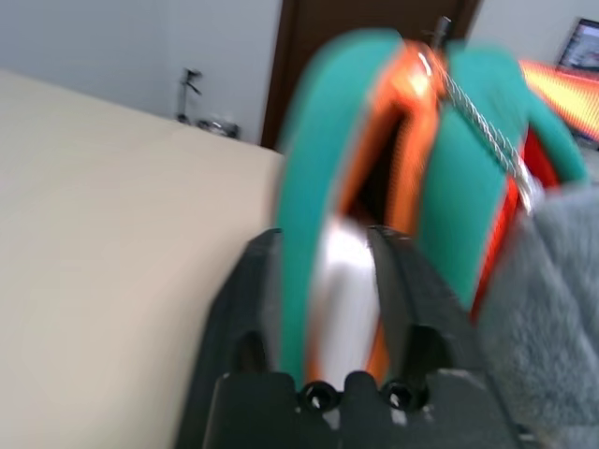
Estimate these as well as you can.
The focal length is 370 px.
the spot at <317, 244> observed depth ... 6 inches
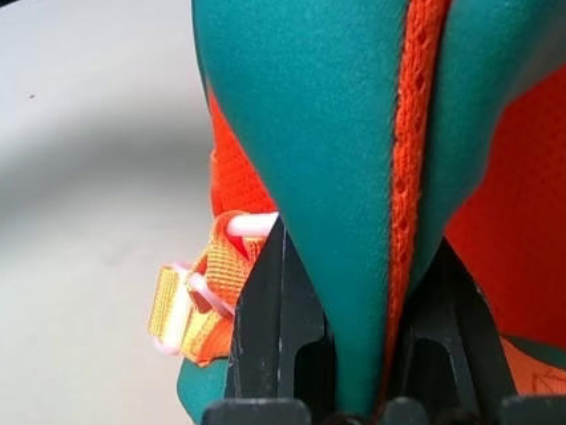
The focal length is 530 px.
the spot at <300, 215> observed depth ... 3 inches
